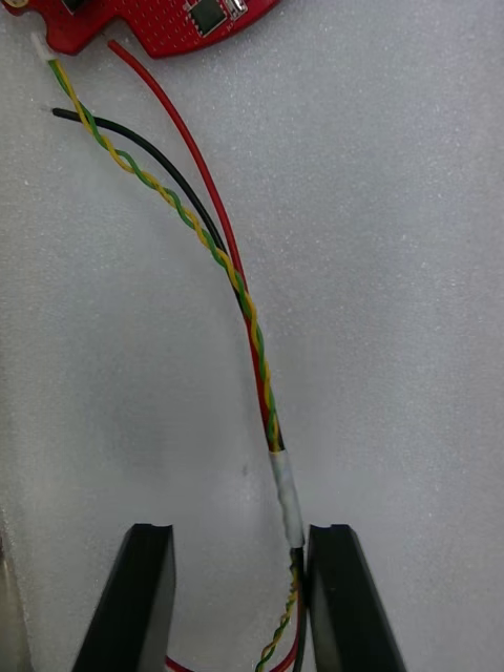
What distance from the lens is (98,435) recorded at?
0.377 ft

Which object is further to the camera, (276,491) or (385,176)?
(276,491)

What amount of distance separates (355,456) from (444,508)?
3.2 centimetres

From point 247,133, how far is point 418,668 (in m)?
0.170

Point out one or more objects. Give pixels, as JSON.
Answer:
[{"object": "cable", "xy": [247, 315]}]

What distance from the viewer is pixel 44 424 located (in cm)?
11.4

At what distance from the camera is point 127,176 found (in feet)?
0.320

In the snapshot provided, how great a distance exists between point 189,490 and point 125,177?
0.282 ft

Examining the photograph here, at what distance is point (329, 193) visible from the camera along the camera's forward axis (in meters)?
0.099

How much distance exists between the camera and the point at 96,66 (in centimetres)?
9.1

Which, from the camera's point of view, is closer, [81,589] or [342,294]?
[342,294]

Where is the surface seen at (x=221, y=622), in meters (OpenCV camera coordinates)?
(-0.007, 0.092, 0.131)

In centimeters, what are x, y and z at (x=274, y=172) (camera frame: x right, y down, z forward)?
(0.7, -3.8, 9.7)

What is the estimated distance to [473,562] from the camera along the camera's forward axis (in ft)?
0.409

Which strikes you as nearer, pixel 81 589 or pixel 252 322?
pixel 252 322

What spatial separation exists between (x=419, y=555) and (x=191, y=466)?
0.074 meters

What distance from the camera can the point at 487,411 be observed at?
11.2cm

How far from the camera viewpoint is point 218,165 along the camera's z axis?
0.097 metres
